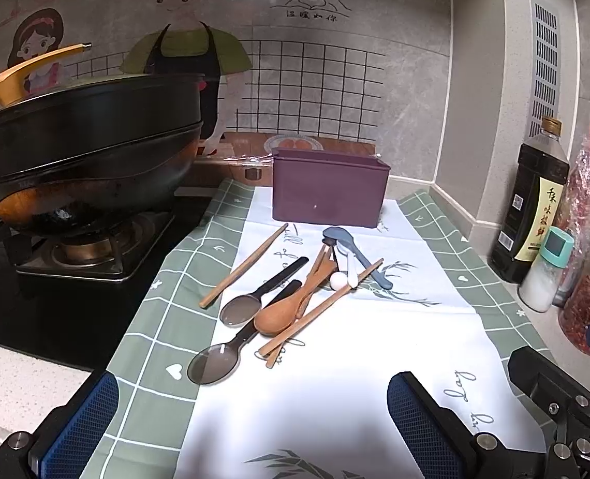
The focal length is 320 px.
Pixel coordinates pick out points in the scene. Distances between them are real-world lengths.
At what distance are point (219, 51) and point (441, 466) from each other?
0.654 m

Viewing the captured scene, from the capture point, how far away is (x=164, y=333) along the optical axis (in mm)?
254

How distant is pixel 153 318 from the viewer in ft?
0.858

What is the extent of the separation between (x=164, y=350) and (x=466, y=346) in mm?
297

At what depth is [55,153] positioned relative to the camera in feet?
0.683

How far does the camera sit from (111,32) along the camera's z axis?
480 millimetres

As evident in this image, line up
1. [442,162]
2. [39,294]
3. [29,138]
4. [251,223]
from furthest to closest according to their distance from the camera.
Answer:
1. [442,162]
2. [251,223]
3. [39,294]
4. [29,138]

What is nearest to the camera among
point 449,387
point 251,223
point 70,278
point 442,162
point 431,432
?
point 431,432

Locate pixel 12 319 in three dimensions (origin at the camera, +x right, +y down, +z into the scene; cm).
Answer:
(-31.1, 8.1, 24.1)

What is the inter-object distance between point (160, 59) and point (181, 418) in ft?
2.047

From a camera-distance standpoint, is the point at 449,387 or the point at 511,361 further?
the point at 449,387

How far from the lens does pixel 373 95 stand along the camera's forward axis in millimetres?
575

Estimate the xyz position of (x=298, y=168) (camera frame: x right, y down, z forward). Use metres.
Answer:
(0.007, -0.107, 0.471)

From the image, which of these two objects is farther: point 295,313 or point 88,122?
point 295,313

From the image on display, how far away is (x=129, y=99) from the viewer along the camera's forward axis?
23.7 centimetres

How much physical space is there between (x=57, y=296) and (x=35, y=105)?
220mm

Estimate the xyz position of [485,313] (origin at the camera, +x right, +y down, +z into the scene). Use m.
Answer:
(0.238, 0.082, 0.334)

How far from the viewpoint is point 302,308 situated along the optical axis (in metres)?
0.304

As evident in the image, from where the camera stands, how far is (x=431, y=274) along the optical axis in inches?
16.36

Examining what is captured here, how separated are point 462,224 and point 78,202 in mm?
559

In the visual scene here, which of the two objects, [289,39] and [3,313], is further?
[289,39]

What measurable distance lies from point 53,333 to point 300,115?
21.67 inches

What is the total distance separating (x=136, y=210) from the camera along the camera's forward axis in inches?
12.68
